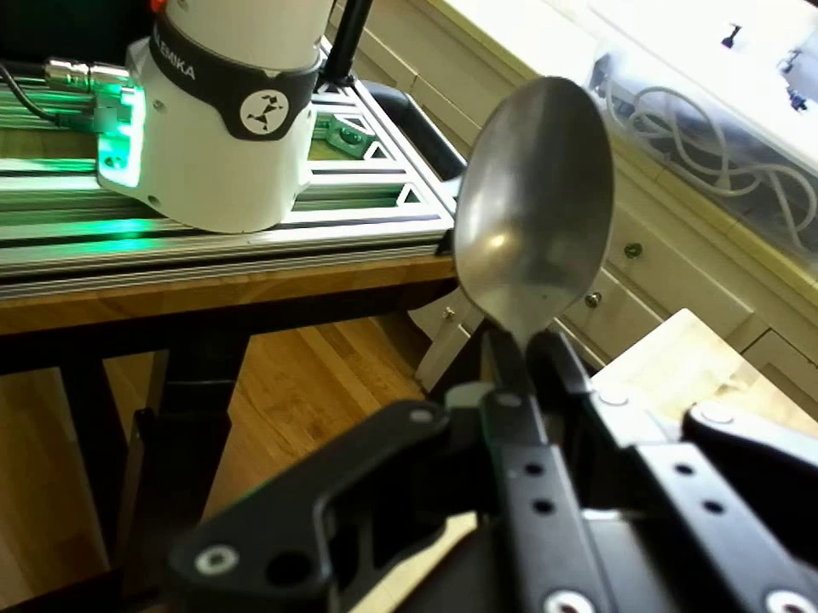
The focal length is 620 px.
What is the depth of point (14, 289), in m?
0.437
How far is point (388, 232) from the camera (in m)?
0.601
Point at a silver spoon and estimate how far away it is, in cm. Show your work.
Location: (533, 200)
Edge pixels: (461, 193), (611, 226)
Apparent size = sqrt((611 - 461)^2 + (226 - 193)^2) = 154 px
Real size: about 4.1 cm
Distance from the camera = focal length * real size / apparent size = 620 * 4.1 / 154 = 16.5 cm
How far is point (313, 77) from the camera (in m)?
0.472
